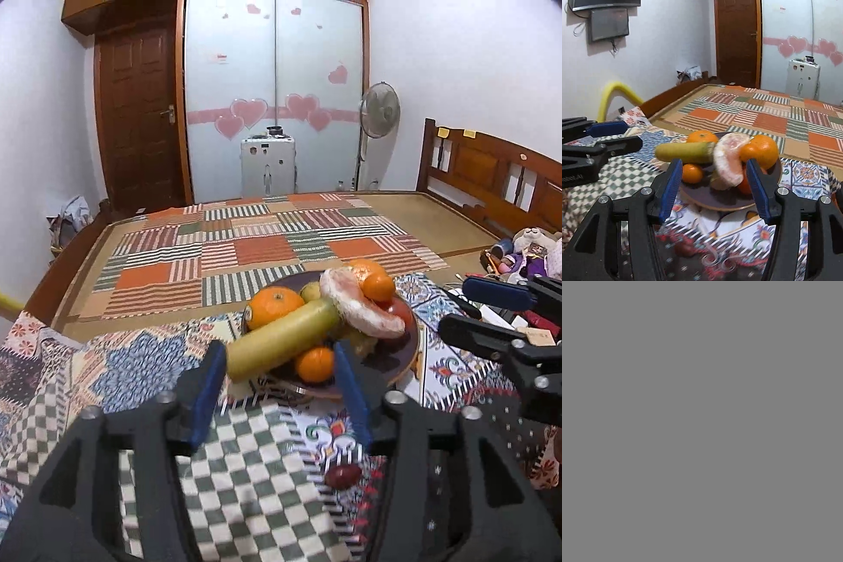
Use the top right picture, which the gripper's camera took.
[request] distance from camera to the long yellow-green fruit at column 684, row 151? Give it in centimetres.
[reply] 23.5 cm from the camera.
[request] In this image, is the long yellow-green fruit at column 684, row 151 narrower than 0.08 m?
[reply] yes
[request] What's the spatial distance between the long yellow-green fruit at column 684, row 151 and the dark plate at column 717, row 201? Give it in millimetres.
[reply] approx 94 mm
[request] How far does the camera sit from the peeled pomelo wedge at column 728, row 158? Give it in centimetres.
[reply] About 21.1 cm from the camera.
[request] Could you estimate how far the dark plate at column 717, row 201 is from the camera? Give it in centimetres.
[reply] 20.1 cm, roughly.
